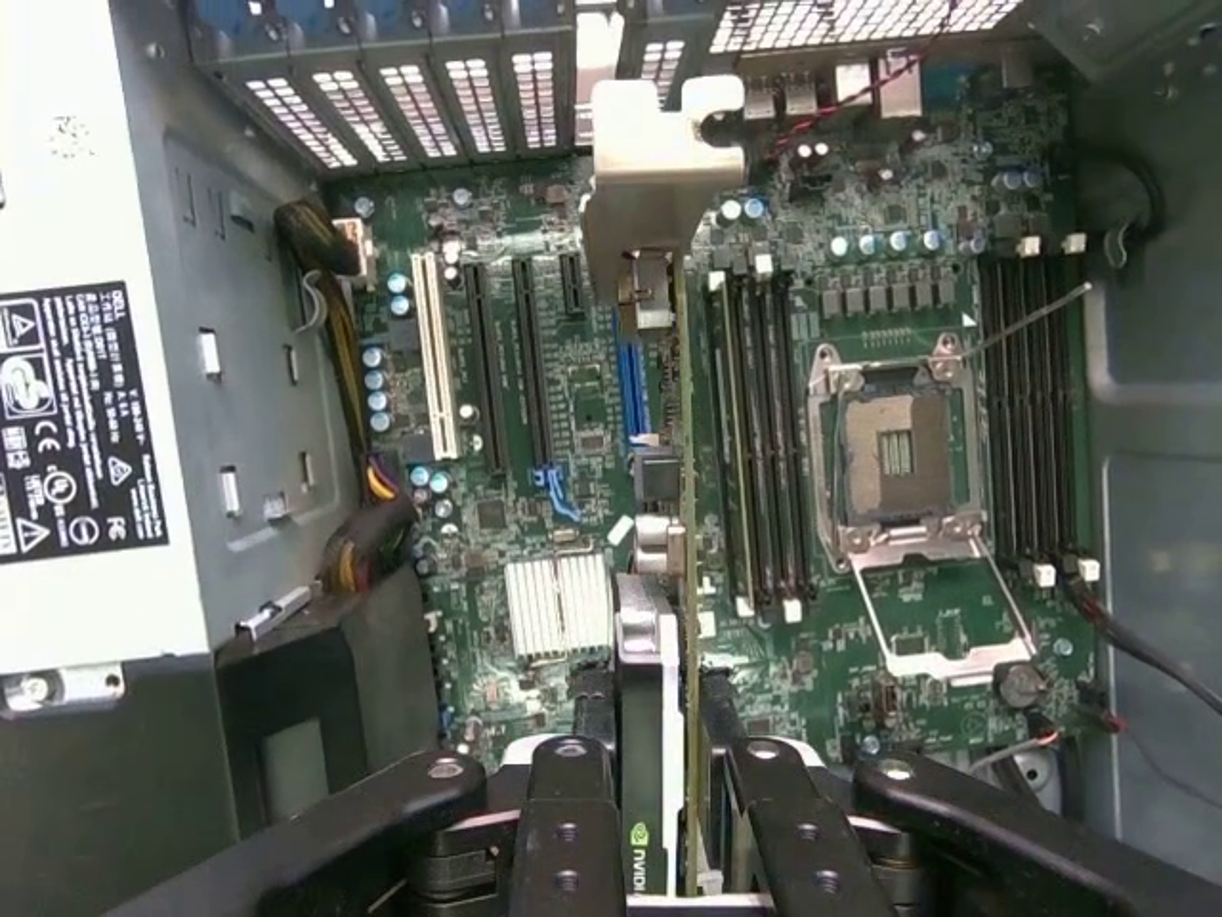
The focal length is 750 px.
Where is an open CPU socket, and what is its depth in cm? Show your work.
Pixel: (890, 447)
Edges: (875, 362), (947, 679)
Size in pixels = √((947 − 875)² + (679 − 362)²) = 325 px
True size ≈ 13.6 cm
Distance = focal length × true size ÷ size in pixels = 750 × 13.6 ÷ 325 = 31.4 cm
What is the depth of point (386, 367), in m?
0.32
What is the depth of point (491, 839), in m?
0.10
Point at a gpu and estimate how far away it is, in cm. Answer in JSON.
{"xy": [657, 650], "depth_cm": 13.8}
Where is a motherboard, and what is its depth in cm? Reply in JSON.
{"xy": [552, 553], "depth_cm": 33.3}
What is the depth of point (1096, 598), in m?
0.32
